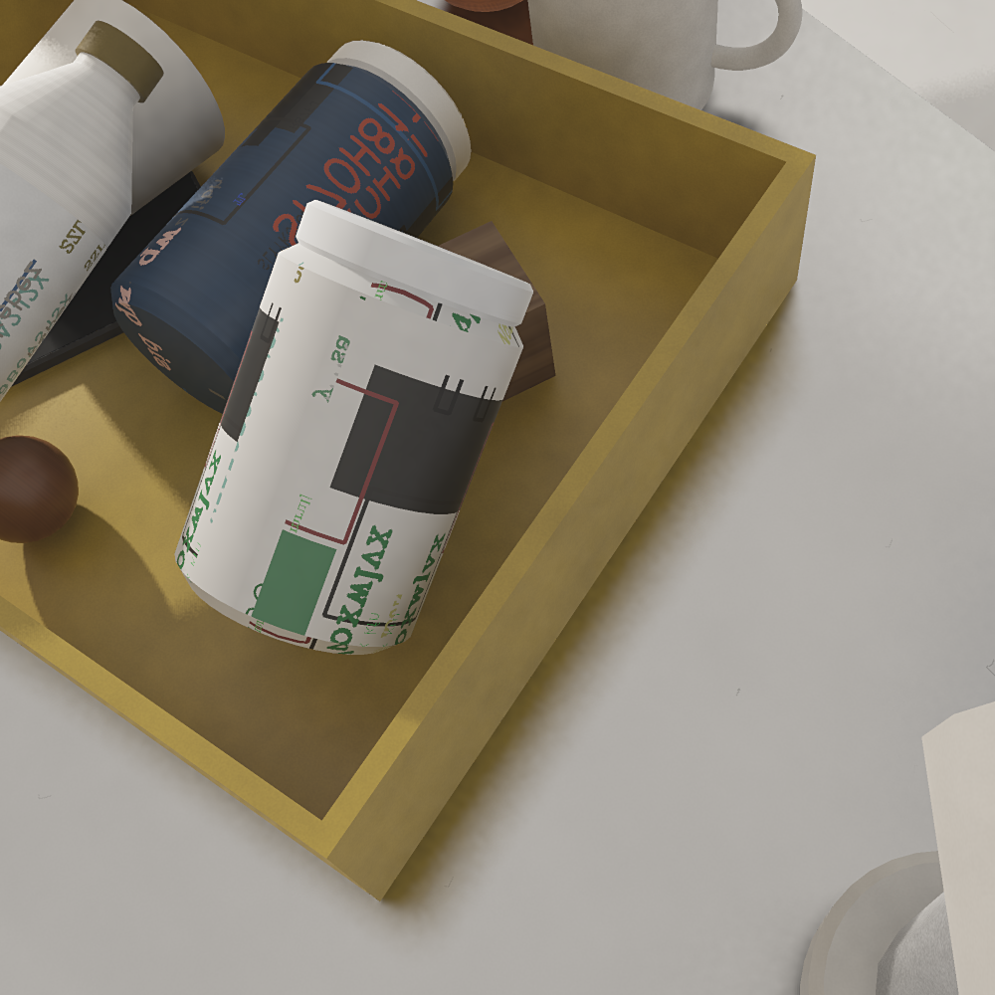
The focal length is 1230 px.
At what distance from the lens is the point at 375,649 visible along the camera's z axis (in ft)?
1.329

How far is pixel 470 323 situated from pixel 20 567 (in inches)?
9.20

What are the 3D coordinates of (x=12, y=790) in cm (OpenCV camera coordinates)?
(-18.0, 10.9, 45.6)

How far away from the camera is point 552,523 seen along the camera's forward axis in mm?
395

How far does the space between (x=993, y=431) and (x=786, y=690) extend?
0.134 meters

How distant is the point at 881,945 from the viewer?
1.192ft

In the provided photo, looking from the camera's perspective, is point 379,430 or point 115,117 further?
point 115,117

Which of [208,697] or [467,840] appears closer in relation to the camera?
[467,840]

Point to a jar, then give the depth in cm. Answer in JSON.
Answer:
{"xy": [254, 205], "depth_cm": 46.5}

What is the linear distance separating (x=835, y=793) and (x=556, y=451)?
0.546 feet

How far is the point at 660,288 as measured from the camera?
52.0 centimetres

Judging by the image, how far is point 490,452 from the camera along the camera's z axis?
1.620ft

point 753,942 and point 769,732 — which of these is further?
point 769,732

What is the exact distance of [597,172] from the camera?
20.65 inches

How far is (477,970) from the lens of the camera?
0.407m

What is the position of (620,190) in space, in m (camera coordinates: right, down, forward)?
(0.053, -0.131, 0.525)

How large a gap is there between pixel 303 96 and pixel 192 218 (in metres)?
0.070

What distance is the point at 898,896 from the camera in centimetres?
36.9
